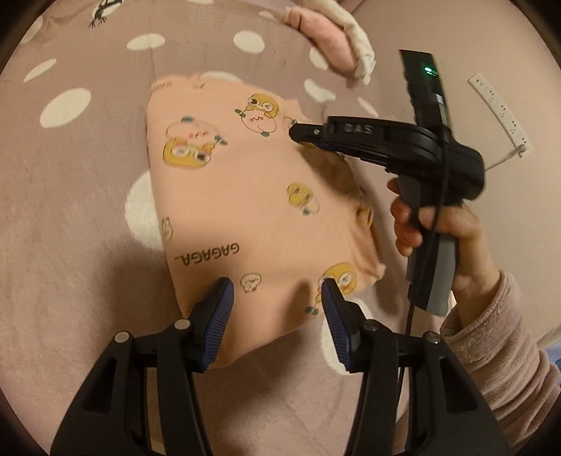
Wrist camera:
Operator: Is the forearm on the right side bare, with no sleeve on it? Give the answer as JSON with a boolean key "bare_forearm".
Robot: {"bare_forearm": false}
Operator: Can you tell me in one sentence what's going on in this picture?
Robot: A hand holds a black gripper-like device over a peach-coloured piece of fabric with cartoon prints, which lies on a brownish surface with pale spots.
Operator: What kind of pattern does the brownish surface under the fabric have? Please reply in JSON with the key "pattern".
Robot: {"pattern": "pale polka dots"}
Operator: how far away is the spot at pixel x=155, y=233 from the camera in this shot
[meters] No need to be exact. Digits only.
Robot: 0.11
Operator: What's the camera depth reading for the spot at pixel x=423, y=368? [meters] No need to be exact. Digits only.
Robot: 0.05
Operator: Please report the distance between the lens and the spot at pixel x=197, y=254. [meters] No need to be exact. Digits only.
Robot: 0.11
